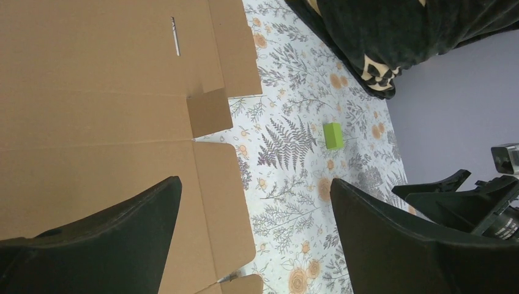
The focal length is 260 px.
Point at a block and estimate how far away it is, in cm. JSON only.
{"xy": [333, 135], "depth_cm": 52.0}
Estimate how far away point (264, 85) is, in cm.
45.9
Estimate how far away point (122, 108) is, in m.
0.30
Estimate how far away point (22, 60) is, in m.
0.25
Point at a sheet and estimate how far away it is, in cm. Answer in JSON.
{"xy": [98, 92], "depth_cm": 28.8}
